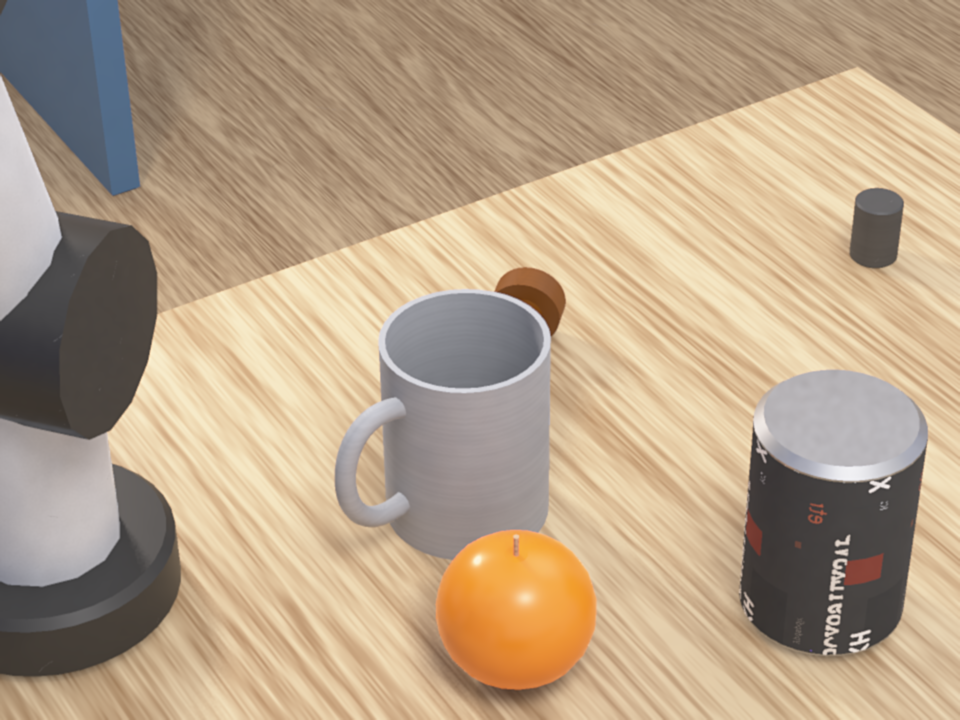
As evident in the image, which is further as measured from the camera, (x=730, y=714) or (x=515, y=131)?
(x=515, y=131)

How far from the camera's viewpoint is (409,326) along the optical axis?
3.421 ft

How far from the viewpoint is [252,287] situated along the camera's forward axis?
122.2cm

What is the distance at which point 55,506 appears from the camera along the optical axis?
96.1cm

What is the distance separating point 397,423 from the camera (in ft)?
3.330

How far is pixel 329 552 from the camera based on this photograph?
1052 mm

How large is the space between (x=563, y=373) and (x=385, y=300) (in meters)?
0.115

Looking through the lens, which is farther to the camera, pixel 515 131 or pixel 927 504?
pixel 515 131

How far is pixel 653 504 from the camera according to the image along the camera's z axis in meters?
1.076

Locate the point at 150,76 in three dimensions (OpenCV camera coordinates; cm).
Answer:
(-42.0, -36.2, 285.7)

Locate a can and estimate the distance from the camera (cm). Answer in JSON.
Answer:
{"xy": [831, 511], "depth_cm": 93.8}

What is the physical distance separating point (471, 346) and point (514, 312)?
0.034 metres

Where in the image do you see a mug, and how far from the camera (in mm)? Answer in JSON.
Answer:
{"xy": [456, 435], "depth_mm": 1000}

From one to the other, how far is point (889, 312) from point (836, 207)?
103 millimetres

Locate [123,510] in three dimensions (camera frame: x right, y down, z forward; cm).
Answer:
(-16.3, 6.9, 102.4)

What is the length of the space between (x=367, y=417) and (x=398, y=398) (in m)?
0.019

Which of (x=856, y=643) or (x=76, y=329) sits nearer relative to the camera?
(x=76, y=329)

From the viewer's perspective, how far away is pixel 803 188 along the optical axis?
1294 millimetres

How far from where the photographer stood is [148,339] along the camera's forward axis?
0.961m
